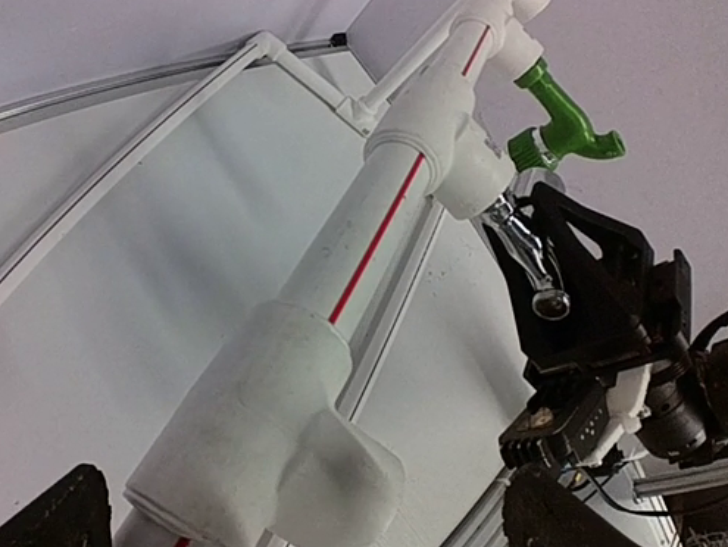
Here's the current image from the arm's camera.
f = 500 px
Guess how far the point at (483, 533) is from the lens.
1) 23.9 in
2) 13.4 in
1
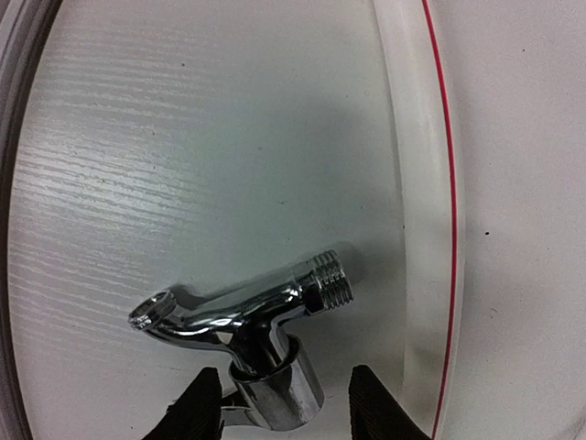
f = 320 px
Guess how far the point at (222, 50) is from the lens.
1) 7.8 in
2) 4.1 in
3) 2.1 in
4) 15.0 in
2
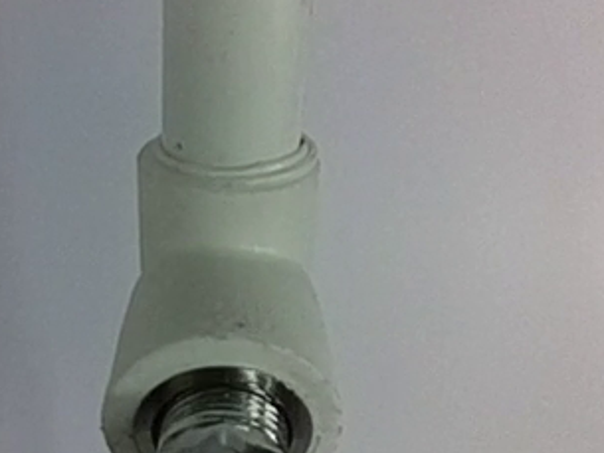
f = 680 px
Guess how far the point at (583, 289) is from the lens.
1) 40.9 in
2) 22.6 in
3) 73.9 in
2
